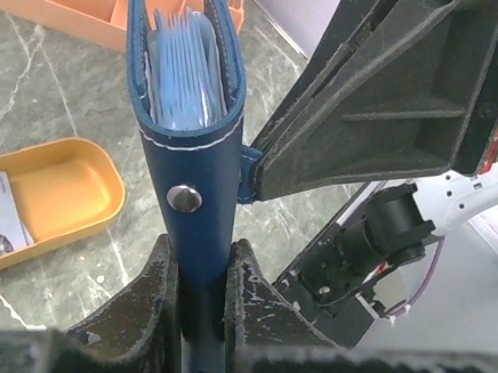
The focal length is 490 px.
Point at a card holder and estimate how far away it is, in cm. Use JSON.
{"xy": [195, 154], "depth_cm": 9.1}
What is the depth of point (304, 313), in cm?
60.3
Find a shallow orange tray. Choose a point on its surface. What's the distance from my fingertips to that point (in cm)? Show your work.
Where the fingertips would meet: pixel (216, 243), depth ≈ 14.9 cm
Shallow orange tray: pixel (64, 177), depth ≈ 54.1 cm
Ahead = object depth - fingertip depth = 54.1 - 14.9 = 39.2 cm
Right of the fingertips ≈ -18.3 cm
Down from the fingertips ≈ -2.7 cm
Distance = √(ahead² + right² + down²) = √(39.2² + (-18.3)² + (-2.7)²) = 43.3 cm
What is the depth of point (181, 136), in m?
0.088
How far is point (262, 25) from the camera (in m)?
0.829
